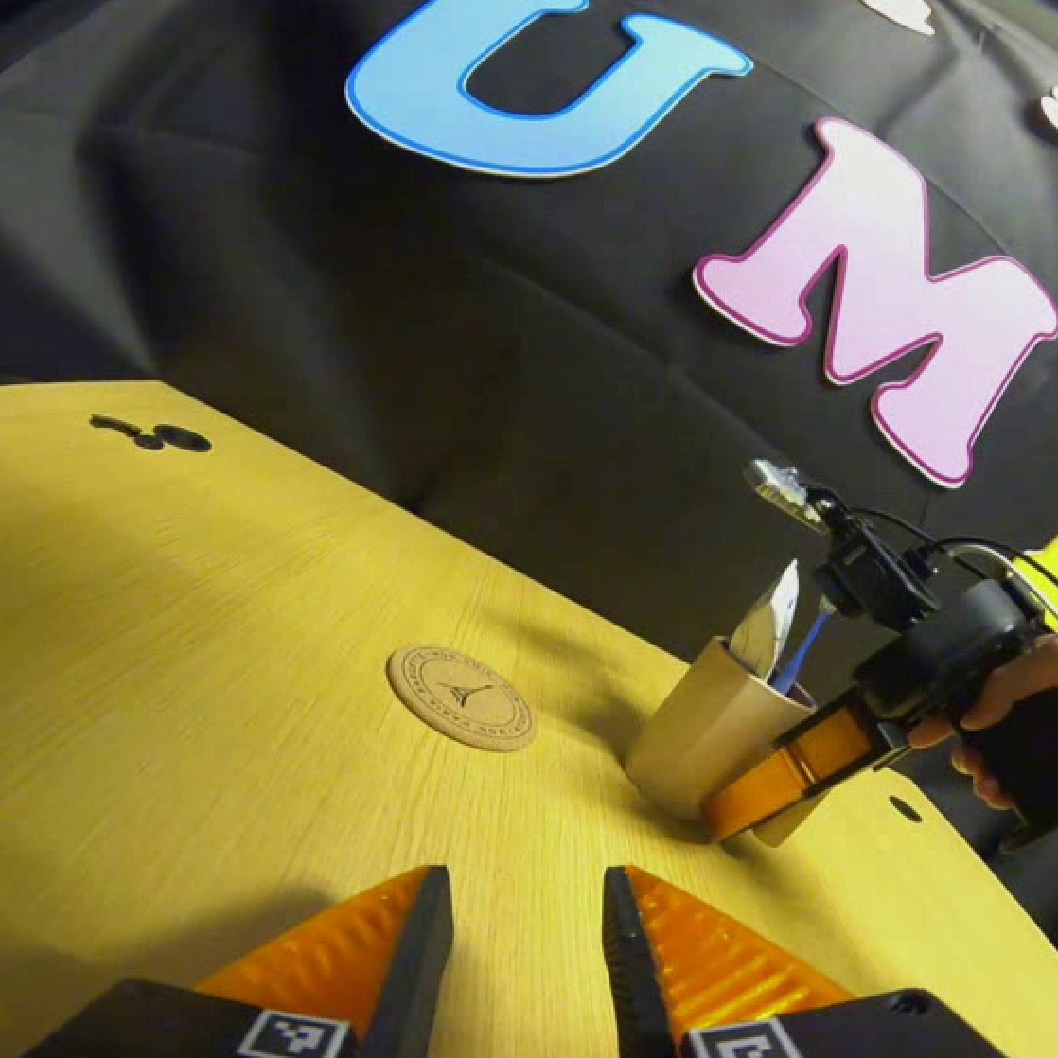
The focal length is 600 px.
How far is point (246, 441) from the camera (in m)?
0.51
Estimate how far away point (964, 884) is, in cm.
44.6
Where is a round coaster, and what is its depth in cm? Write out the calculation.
Position in the image: (462, 699)
Edges: (387, 661), (533, 734)
Size in the image = √((533 - 387)² + (734 - 661)²) = 163 px
True size ≈ 8.8 cm
Distance from the camera = focal length · true size / size in the image = 600 · 8.8 / 163 = 32.4 cm
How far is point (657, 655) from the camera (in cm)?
62.0
